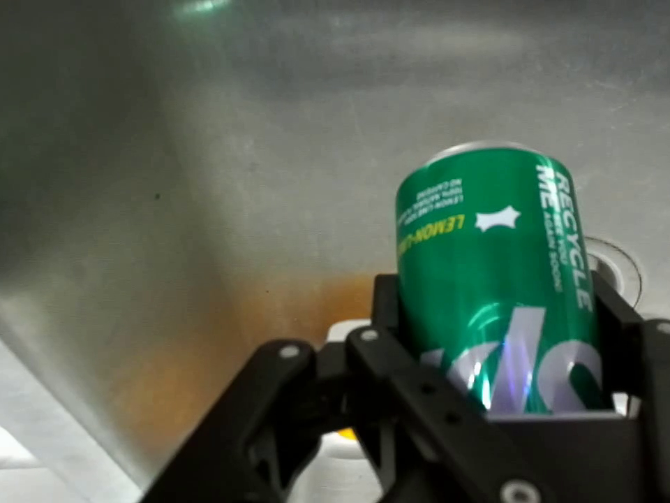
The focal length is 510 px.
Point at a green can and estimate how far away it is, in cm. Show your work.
Position in the image: (486, 265)
Edge pixels: (400, 291), (590, 270)
Size in pixels = √((590 - 400)² + (291 - 270)²) = 191 px
Real size ≈ 5.2 cm
Distance = focal length × real size / size in pixels = 510 × 5.2 / 191 = 13.9 cm
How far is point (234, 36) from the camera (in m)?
0.187
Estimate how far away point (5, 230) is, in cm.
10.7
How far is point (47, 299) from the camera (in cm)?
12.1
